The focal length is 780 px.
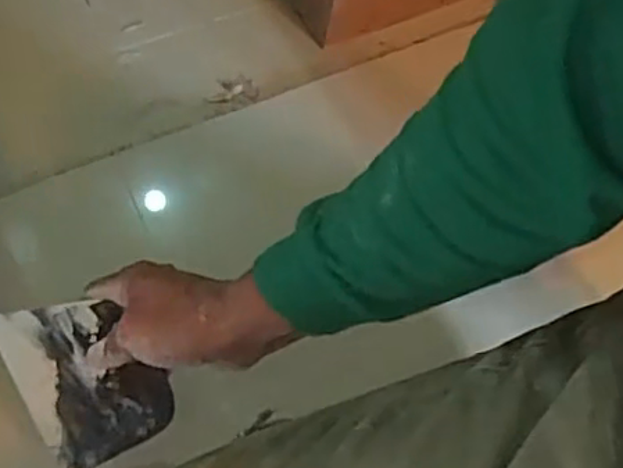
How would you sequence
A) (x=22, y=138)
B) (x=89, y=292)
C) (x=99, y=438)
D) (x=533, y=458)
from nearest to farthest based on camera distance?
(x=533, y=458)
(x=89, y=292)
(x=99, y=438)
(x=22, y=138)

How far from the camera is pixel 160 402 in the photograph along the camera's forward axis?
0.583 m

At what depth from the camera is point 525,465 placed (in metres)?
0.350

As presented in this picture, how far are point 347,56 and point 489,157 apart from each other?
0.532 metres

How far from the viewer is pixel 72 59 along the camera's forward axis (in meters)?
0.813

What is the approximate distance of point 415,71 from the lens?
0.868m

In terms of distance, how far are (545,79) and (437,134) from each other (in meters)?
0.083

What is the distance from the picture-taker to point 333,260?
1.448 feet

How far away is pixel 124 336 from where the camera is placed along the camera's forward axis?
1.641 feet

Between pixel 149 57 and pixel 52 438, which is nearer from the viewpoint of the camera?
pixel 52 438

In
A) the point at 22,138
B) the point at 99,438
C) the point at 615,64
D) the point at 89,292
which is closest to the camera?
the point at 615,64

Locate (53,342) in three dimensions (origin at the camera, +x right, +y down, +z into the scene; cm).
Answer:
(-17.8, 7.4, 53.7)

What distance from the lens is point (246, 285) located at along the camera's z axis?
18.97 inches

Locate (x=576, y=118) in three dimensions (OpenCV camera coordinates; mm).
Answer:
(111, -49, 334)

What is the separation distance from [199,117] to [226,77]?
56 millimetres

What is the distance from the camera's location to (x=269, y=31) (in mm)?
885

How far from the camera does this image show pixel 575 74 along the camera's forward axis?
320 millimetres

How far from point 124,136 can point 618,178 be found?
1.862 ft

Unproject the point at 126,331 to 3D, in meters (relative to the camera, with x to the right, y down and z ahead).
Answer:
(-0.117, 0.061, 0.498)

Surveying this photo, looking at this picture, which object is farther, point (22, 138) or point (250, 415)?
point (22, 138)

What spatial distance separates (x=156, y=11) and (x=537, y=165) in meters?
0.627

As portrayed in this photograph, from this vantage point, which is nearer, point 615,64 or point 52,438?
point 615,64

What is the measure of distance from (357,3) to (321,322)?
0.481 metres
